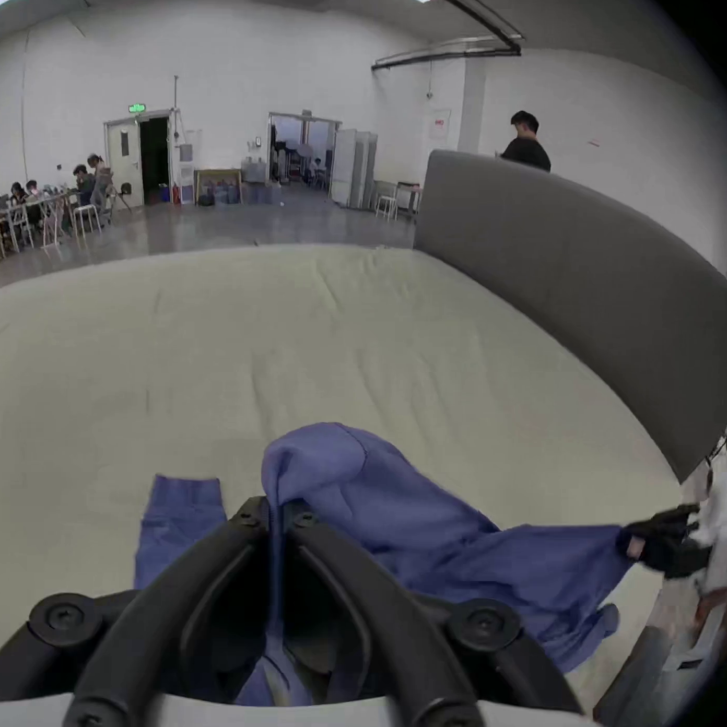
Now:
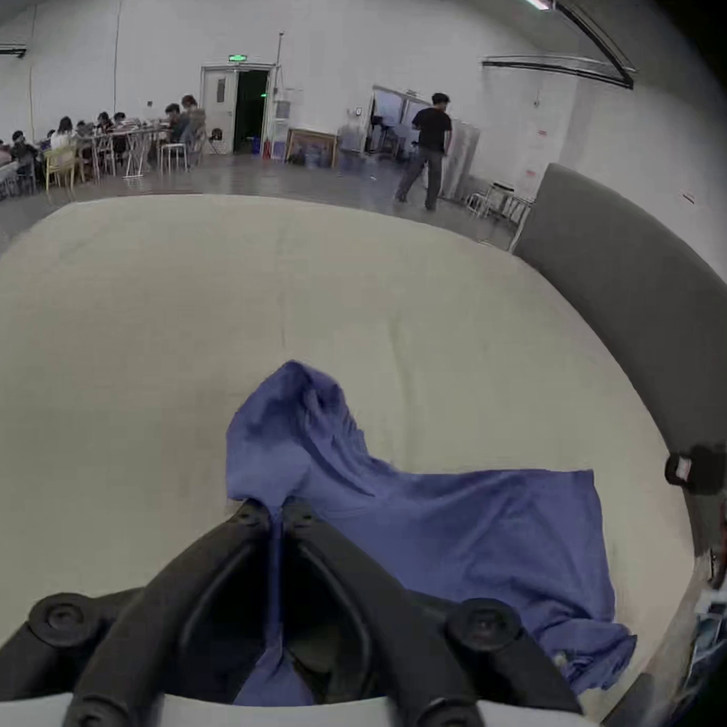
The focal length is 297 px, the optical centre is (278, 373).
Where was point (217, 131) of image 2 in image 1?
[126, 185]
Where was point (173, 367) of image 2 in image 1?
[62, 445]
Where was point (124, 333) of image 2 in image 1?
[25, 421]
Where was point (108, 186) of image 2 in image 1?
[29, 259]
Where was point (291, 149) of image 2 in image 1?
[199, 191]
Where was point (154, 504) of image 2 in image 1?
[56, 565]
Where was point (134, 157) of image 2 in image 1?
[49, 226]
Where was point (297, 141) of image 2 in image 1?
[203, 182]
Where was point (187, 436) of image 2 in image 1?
[75, 504]
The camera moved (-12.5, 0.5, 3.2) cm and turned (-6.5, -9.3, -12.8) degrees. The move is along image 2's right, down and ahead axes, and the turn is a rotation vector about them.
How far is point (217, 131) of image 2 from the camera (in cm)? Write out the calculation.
Same point in image 1: (126, 185)
Lens distortion: too large to triangulate
Depth by eye: about 469.9 cm
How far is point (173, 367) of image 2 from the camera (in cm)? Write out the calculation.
Same point in image 1: (62, 445)
Lens distortion: too large to triangulate
Depth by eye: about 36.4 cm
